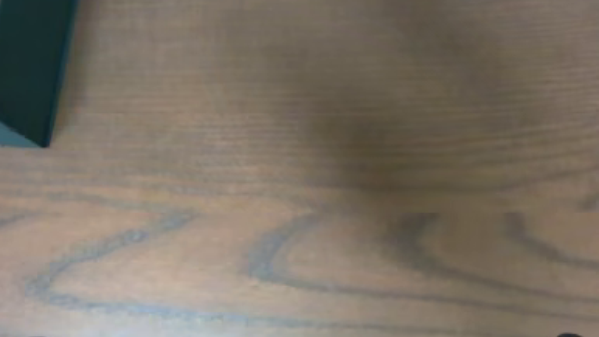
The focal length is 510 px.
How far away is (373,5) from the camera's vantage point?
37.0 centimetres

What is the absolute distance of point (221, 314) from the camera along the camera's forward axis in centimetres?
31.1

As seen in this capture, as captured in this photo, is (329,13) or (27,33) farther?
(329,13)

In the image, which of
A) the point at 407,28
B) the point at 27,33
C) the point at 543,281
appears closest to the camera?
the point at 27,33

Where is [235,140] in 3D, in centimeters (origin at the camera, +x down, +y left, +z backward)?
(-1.8, 4.3, -34.0)

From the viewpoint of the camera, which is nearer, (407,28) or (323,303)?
(323,303)

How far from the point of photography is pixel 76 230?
320 millimetres

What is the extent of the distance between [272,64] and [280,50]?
1.2 centimetres

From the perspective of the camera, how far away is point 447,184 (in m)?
0.339

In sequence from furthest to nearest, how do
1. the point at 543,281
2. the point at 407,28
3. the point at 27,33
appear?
the point at 407,28
the point at 543,281
the point at 27,33

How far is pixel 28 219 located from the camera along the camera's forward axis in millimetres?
321

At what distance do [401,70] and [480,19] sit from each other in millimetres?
73

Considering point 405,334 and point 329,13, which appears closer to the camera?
point 405,334

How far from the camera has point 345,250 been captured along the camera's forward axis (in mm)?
325

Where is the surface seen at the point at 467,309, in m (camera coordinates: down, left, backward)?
(0.091, -0.108, -0.319)

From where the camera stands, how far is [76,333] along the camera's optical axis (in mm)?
305

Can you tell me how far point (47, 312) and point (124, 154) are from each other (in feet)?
0.364

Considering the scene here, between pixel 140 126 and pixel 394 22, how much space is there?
19.4 cm

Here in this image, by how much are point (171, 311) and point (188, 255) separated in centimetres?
3.6

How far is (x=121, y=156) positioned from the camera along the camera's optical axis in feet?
1.095

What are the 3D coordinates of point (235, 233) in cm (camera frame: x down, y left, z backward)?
(4.2, 4.2, -32.5)

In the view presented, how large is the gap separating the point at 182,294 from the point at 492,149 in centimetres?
22.8

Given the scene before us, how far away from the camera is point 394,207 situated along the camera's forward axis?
0.334 m
